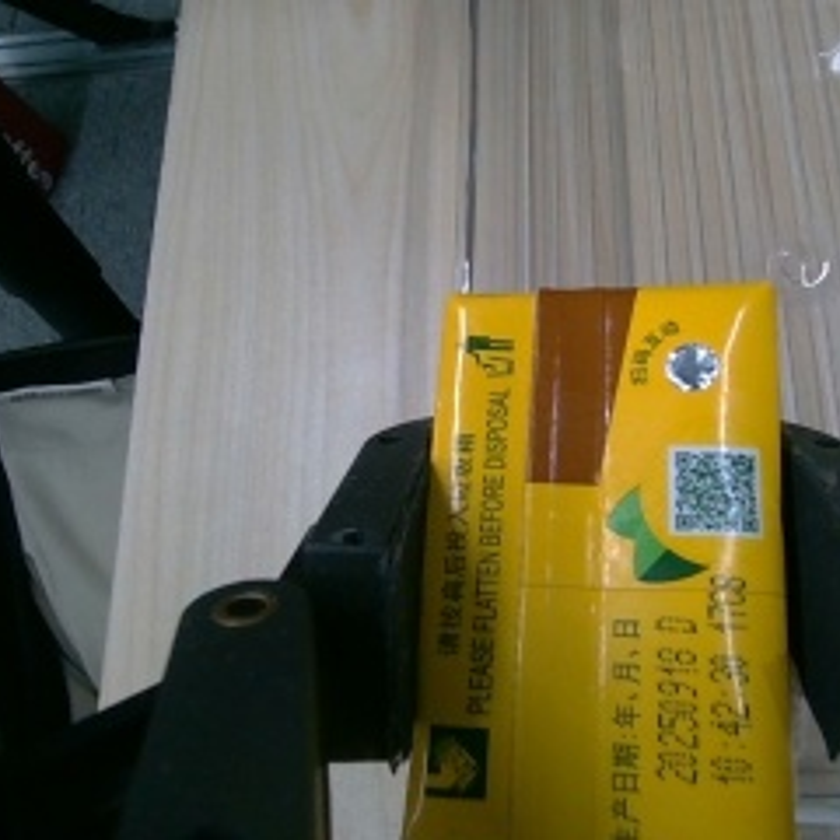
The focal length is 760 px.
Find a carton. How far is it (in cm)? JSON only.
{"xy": [607, 561], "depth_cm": 6.8}
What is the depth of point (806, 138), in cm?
22.3
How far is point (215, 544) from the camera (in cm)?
20.9
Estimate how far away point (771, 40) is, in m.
0.236
